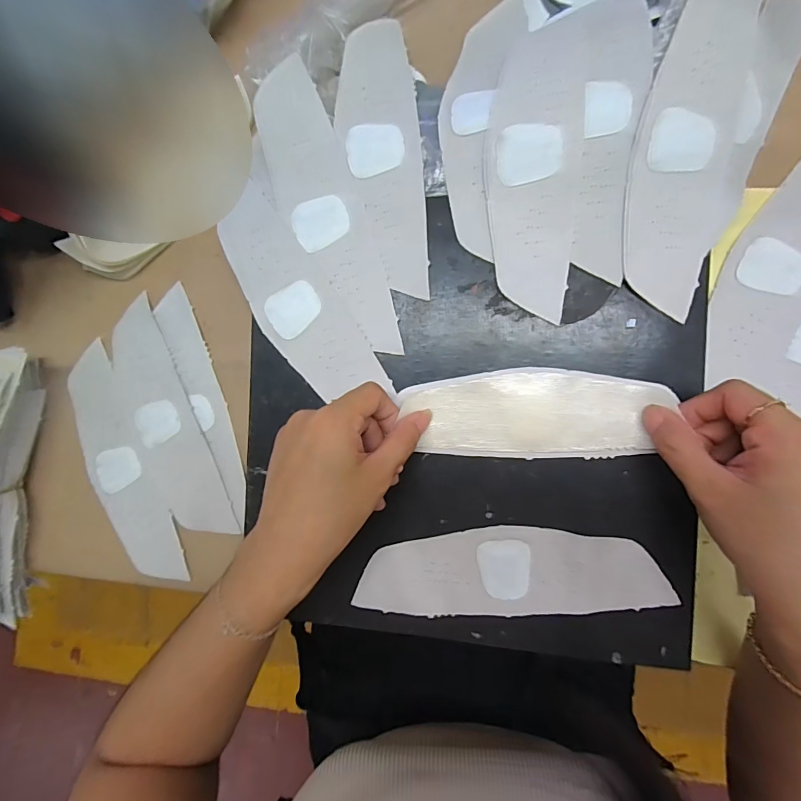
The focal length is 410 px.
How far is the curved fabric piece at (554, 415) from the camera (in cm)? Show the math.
Endpoints: (395, 403), (678, 403)
True span ≈ 18.2 cm
Apparent span = 678 - 395 = 283 px
Distance from the camera = focal length × true span / apparent span = 410 × 18.2 / 283 = 26.4 cm
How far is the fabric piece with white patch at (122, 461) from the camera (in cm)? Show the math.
Endpoints: (89, 345), (184, 582)
True span ≈ 20.5 cm
Apparent span = √((184 - 89)² + (582 - 345)²) = 255 px
Distance from the camera = focal length × true span / apparent span = 410 × 20.5 / 255 = 33.0 cm
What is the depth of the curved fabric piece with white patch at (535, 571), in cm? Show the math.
Endpoints: (353, 594), (678, 594)
True span ≈ 21.3 cm
Apparent span = 678 - 353 = 325 px
Distance from the camera = focal length × true span / apparent span = 410 × 21.3 / 325 = 26.9 cm
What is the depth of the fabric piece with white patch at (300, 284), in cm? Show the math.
Endpoints: (254, 139), (394, 396)
True span ≈ 20.4 cm
Apparent span = √((394 - 254)² + (396 - 139)²) = 293 px
Distance from the camera = focal length × true span / apparent span = 410 × 20.4 / 293 = 28.5 cm
